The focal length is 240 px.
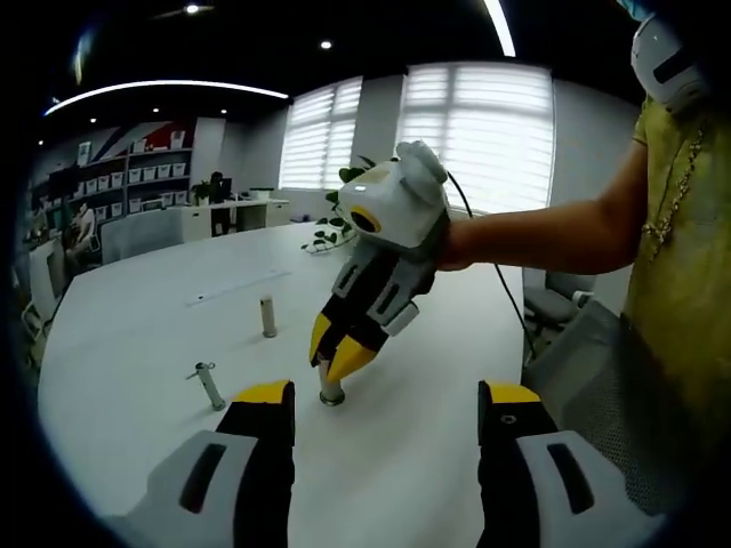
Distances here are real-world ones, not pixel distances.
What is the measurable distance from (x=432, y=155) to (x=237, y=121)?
5.956m

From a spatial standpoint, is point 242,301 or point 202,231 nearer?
point 242,301

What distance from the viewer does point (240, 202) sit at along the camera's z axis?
2.709 metres

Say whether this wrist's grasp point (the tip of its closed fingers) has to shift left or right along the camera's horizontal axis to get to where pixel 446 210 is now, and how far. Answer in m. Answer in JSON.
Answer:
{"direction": "right", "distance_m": 0.047}

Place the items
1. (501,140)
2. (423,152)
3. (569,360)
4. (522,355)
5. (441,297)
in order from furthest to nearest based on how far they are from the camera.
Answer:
(501,140)
(441,297)
(522,355)
(569,360)
(423,152)

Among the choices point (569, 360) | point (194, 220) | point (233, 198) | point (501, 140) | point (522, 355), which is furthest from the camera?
point (233, 198)

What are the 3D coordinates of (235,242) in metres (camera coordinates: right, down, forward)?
(-0.596, -0.143, 0.838)

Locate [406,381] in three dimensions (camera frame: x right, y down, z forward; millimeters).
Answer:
(30, 135, 293)

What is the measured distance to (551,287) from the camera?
5.037 ft

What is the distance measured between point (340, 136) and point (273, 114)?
2.112m

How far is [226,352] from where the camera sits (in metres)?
0.286

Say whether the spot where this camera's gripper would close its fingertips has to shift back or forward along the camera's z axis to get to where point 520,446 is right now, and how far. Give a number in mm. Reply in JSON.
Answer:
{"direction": "back", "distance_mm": 63}

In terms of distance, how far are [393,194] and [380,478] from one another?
23.8cm

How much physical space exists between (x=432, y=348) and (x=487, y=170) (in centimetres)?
224.2

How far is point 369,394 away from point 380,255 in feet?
0.555

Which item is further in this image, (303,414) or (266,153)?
(266,153)

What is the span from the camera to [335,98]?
9.315ft

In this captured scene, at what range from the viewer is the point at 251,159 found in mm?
4180

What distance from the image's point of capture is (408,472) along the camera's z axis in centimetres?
17.1

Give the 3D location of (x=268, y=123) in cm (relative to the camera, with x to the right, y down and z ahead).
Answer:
(-228.4, -308.5, 370.4)

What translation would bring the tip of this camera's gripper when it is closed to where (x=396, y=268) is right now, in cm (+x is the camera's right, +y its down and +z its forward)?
(0.8, -6.6, 8.2)

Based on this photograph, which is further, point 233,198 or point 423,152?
point 233,198

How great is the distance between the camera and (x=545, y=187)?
5.799 ft

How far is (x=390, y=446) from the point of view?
0.198 m

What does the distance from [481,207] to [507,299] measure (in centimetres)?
186.1

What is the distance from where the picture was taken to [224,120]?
350.2 cm

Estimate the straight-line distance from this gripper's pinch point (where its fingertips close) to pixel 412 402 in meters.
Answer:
0.173
